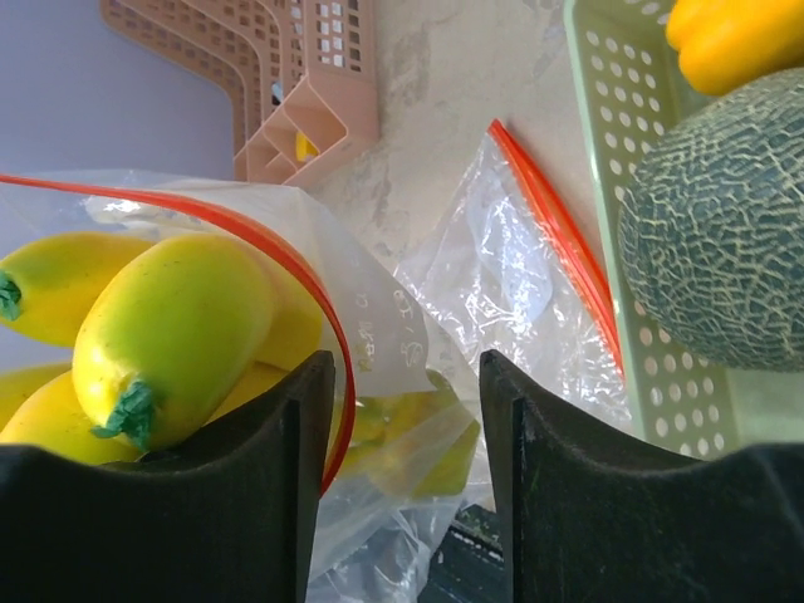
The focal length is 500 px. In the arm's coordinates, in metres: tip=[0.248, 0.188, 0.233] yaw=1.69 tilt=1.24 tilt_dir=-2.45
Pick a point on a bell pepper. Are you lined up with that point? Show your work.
Bell pepper: at (730, 43)
Spot straight below the gripper: (406, 360)
Error right in the image ≈ 0.023 m
Error up in the image ≈ 0.133 m
Image right, in the arm's axes = (cos(yaw), sin(yaw)) = (cos(1.69), sin(1.69)) = (-0.119, 0.993)
Image up, in the arm's axes = (-sin(yaw), cos(yaw)) = (-0.993, -0.119)
Move = error right × image right + error up × image up = 0.023 × (-0.119, 0.993) + 0.133 × (-0.993, -0.119) = (-0.135, 0.007) m
Target = tip + move = (0.248, 0.188) + (-0.135, 0.007) = (0.113, 0.195) m
Distance to move = √((-0.135)² + 0.007²) = 0.135 m
Lined up (within 0.02 m)? 0.135 ≥ 0.02, so no
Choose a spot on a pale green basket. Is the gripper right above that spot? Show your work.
Pale green basket: at (699, 408)
Spot straight below the gripper: (406, 360)
Error right in the image ≈ -0.011 m (measured parallel to the ground, though from here the point appears right of the landing spot)
Error up in the image ≈ -0.035 m
Image right, in the arm's axes = (cos(yaw), sin(yaw)) = (cos(1.69), sin(1.69)) = (-0.119, 0.993)
Image up, in the arm's axes = (-sin(yaw), cos(yaw)) = (-0.993, -0.119)
Move = error right × image right + error up × image up = -0.011 × (-0.119, 0.993) + (-0.035) × (-0.993, -0.119) = (0.036, -0.007) m
Target = tip + move = (0.248, 0.188) + (0.036, -0.007) = (0.284, 0.181) m
Distance to move = √(0.036² + (-0.007)²) = 0.037 m
Lined up (within 0.02 m)? 0.037 ≥ 0.02, so no
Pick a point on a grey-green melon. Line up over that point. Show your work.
Grey-green melon: at (712, 206)
Spot straight below the gripper: (406, 360)
Error right in the image ≈ 0.042 m
Error up in the image ≈ 0.050 m
Image right, in the arm's axes = (cos(yaw), sin(yaw)) = (cos(1.69), sin(1.69)) = (-0.119, 0.993)
Image up, in the arm's axes = (-sin(yaw), cos(yaw)) = (-0.993, -0.119)
Move = error right × image right + error up × image up = 0.042 × (-0.119, 0.993) + 0.050 × (-0.993, -0.119) = (-0.055, 0.036) m
Target = tip + move = (0.248, 0.188) + (-0.055, 0.036) = (0.193, 0.224) m
Distance to move = √((-0.055)² + 0.036²) = 0.066 m
Lined up before moving (within 0.02 m)? 0.066 ≥ 0.02, so no
